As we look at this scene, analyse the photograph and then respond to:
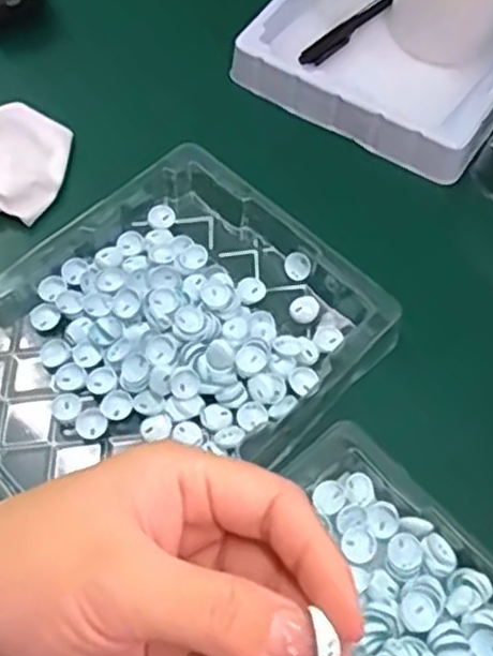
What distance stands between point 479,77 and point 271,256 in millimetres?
201

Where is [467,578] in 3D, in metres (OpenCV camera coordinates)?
(0.097, 0.110, 0.349)

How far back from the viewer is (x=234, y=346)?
0.404 m

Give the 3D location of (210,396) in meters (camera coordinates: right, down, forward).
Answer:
(-0.018, 0.035, 0.395)

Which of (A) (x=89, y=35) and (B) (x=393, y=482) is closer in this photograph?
(B) (x=393, y=482)

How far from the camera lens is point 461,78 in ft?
1.708

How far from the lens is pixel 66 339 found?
1.352 feet

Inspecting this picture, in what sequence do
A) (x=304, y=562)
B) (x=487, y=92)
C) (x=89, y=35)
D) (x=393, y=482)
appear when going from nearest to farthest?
(x=304, y=562) → (x=393, y=482) → (x=487, y=92) → (x=89, y=35)

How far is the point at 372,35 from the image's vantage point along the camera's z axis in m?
0.532

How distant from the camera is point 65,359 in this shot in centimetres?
40.8

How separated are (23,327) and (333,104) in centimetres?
24.0

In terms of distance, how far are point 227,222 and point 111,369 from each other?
4.90 inches

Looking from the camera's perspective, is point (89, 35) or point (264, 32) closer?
point (264, 32)

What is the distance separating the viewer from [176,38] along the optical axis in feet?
2.506

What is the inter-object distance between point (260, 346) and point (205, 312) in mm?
35

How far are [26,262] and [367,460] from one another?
0.209m

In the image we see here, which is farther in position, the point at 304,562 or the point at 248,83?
the point at 248,83

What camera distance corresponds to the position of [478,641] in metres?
0.330

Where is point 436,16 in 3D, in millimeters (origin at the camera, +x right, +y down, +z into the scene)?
(129, -211, 516)

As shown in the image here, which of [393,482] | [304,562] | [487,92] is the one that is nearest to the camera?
[304,562]

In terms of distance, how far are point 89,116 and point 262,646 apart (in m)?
0.688

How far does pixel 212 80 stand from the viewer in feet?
2.614

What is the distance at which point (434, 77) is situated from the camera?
1.708 ft
